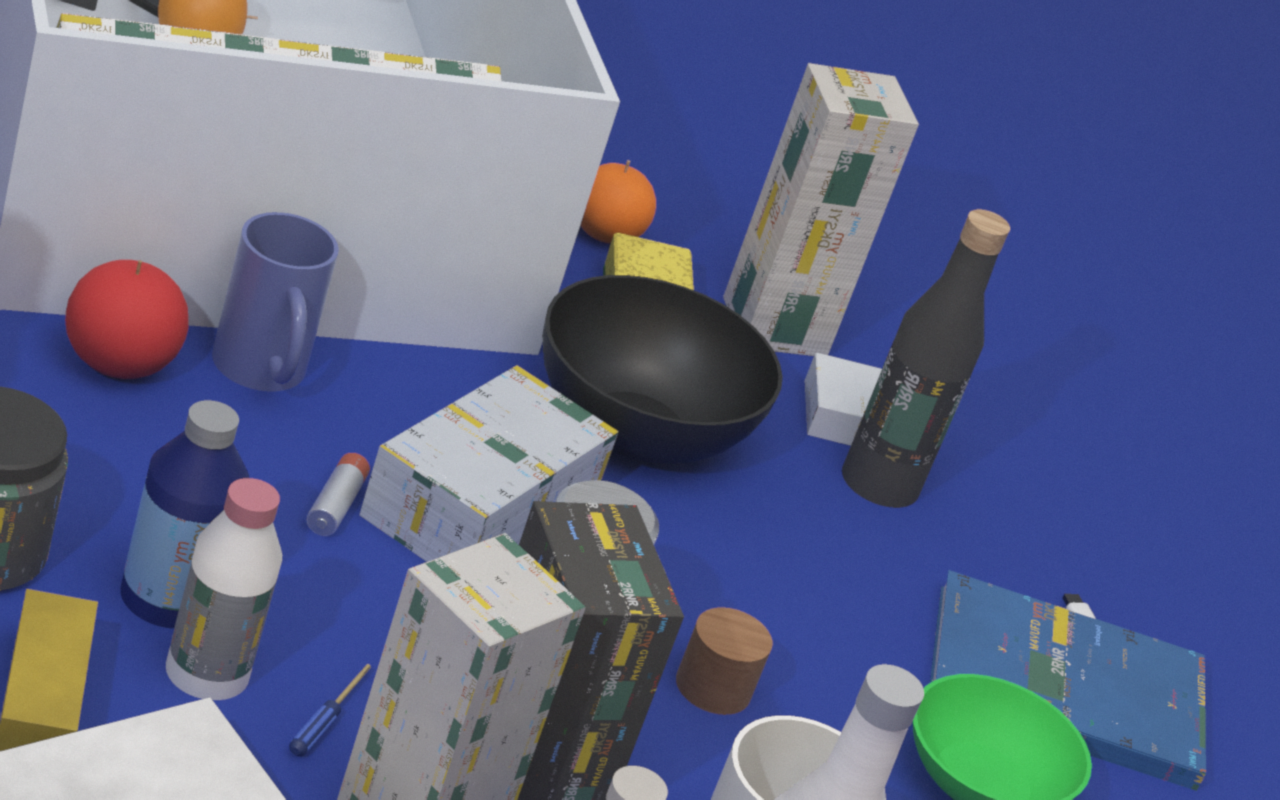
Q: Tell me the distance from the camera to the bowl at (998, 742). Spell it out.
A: one hundred ninety centimetres
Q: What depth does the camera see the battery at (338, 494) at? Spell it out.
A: one hundred eighty-nine centimetres
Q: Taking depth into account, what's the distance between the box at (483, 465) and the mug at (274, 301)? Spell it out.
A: nineteen centimetres
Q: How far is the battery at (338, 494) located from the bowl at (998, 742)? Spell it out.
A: forty-six centimetres
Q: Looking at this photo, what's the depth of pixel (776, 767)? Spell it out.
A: one hundred seventy-two centimetres
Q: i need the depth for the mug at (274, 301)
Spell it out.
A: one hundred ninety-five centimetres
